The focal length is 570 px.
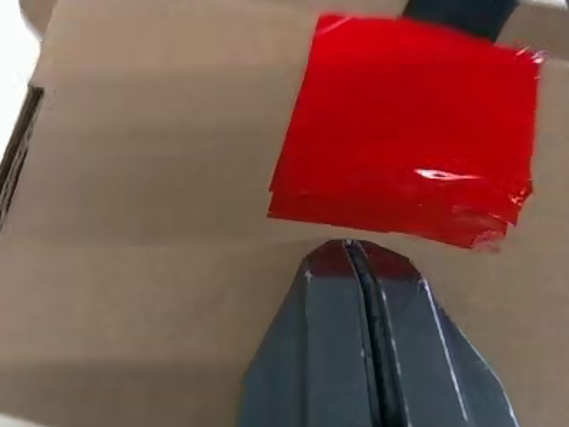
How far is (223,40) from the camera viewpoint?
0.115 meters

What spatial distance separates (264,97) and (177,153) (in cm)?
2.0

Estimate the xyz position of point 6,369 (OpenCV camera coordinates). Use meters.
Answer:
(-0.047, 0.026, 0.096)

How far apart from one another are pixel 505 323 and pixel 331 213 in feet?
0.120

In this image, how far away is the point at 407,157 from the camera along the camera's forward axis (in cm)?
10.2

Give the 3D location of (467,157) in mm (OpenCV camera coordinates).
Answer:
(33, -10, 101)

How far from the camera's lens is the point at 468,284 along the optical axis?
0.327 ft

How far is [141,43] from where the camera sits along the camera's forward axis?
4.51 inches

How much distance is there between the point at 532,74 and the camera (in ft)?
0.348

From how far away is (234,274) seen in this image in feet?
0.337

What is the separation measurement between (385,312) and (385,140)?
4.2cm

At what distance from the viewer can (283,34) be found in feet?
0.374

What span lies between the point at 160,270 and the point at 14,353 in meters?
0.028

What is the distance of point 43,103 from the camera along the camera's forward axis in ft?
0.374

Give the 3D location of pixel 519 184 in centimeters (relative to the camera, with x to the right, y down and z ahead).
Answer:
(4.3, -0.5, 10.2)

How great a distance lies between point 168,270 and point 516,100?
0.237ft

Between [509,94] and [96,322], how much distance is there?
8.7cm

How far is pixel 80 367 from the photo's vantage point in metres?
0.097
